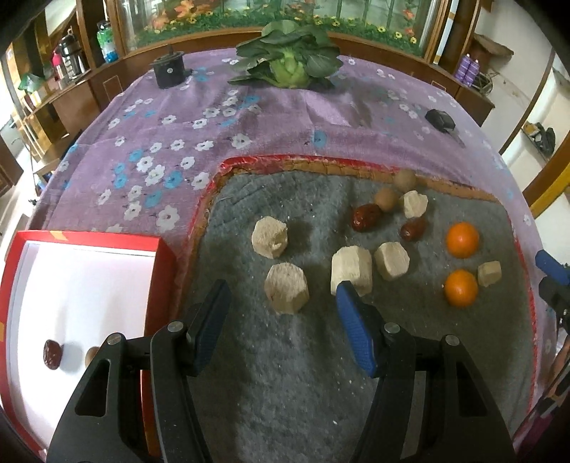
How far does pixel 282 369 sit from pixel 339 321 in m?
0.048

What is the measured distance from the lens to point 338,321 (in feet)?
0.437

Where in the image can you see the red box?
(89, 237)

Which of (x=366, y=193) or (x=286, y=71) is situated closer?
(x=366, y=193)

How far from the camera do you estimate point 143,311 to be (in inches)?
4.90

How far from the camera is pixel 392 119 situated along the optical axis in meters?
0.276

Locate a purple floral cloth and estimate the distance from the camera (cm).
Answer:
[214, 118], 24.3 cm

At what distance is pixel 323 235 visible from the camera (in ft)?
0.521

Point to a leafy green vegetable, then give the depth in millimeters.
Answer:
(289, 61), 245 millimeters

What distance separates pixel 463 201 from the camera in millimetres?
194

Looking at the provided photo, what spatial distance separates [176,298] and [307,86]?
13.07 inches

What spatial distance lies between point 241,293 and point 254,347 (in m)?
0.037

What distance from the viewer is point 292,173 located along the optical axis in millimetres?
184

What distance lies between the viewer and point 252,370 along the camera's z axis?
0.374 ft

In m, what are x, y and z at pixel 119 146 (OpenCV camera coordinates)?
(-0.221, -0.116, 0.220)

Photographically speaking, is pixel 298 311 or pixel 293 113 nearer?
pixel 298 311

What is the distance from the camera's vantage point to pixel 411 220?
0.165 m

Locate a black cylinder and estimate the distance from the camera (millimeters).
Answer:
[169, 71], 279 millimeters

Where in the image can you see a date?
[52, 353]

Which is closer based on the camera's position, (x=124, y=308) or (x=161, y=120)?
(x=124, y=308)

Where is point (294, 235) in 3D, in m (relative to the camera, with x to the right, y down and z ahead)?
(0.009, 0.002, 0.161)

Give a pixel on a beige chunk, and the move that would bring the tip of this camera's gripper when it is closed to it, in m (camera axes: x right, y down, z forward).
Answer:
(287, 296), offset (0.003, 0.002, -0.008)

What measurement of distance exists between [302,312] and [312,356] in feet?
0.098
